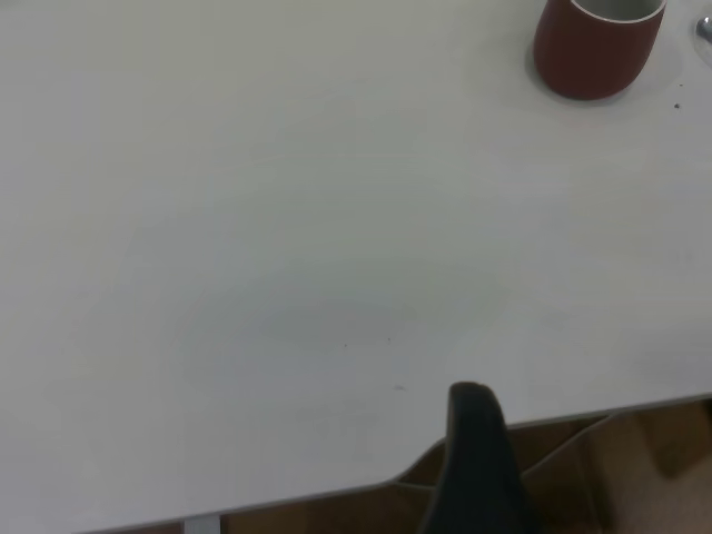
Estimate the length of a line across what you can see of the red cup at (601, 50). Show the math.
Actual size: about 9.0 cm
Opposite edges: (533, 50), (651, 50)
Apparent size = 651 - 533 = 118 px
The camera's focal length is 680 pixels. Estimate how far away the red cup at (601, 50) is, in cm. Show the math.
Distance = focal length * actual size / apparent size = 680 * 9.0 / 118 = 51.9 cm
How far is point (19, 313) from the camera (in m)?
0.480
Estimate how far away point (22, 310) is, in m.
0.481
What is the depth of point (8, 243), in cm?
50.3
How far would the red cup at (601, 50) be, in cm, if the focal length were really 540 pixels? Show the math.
Distance = focal length * actual size / apparent size = 540 * 9.0 / 118 = 41.2 cm
